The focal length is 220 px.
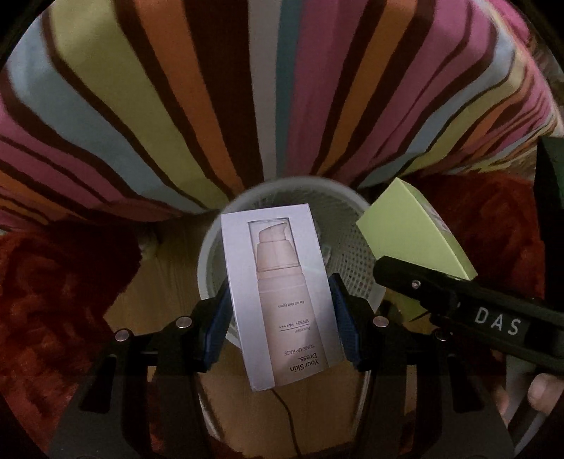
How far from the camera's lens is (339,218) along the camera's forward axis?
0.323 metres

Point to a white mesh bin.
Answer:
[356, 247]

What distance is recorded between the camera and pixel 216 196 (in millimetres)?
234

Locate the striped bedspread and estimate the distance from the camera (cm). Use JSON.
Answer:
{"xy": [212, 106], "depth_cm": 9.8}

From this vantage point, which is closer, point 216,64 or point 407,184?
point 216,64

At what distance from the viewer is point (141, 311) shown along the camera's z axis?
1.432 feet

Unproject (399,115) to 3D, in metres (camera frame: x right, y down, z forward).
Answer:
(0.087, -0.084, 0.129)

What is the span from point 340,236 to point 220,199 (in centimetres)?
21.2

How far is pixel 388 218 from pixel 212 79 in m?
0.128

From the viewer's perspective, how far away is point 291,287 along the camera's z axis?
3.60 inches

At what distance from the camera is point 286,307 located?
0.087m

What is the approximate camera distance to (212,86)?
0.279ft

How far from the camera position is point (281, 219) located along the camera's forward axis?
10.5cm

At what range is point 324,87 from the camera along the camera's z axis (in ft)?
0.323

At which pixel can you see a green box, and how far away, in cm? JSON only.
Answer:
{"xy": [412, 230], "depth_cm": 11.3}

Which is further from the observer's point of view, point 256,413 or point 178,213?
point 256,413

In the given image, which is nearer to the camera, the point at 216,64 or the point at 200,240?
the point at 216,64

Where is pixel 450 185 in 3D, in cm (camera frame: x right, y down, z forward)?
(27.1, -7.0, 26.8)

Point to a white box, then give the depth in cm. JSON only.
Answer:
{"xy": [282, 293], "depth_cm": 8.9}

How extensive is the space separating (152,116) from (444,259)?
17.6cm

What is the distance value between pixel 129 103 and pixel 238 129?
7.0cm
